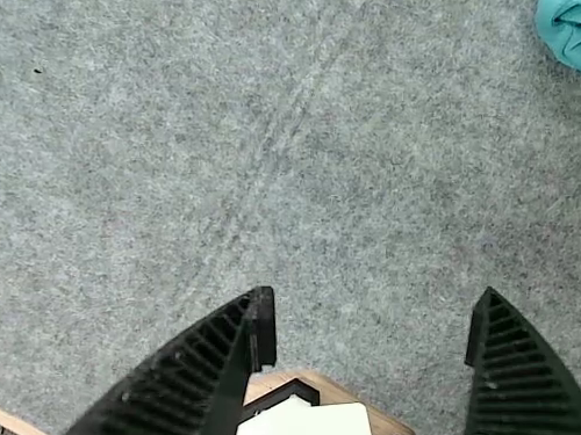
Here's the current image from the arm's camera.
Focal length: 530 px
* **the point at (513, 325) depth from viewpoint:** 11.4 cm
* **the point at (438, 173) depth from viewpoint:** 22.8 cm
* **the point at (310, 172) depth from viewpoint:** 22.8 cm
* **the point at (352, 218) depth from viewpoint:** 23.1 cm
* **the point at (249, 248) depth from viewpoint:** 23.6 cm
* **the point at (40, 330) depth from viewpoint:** 25.3 cm
